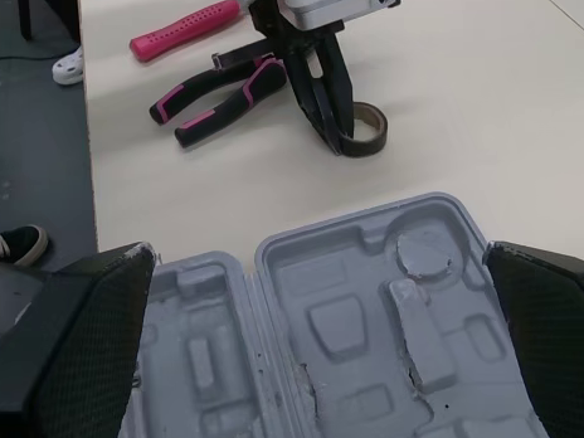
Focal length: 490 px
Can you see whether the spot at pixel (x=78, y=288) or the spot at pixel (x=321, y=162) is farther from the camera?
the spot at pixel (x=321, y=162)
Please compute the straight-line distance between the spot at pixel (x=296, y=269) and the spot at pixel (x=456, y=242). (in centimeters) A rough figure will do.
9 cm
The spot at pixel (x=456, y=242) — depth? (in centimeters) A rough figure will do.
27 cm
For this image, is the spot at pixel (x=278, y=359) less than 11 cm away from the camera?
no
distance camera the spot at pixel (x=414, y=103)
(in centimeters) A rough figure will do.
35 cm
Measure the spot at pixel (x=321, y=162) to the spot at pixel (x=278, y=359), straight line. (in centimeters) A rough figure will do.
14 cm
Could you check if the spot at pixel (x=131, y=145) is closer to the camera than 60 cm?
yes
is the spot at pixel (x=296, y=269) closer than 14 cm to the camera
no
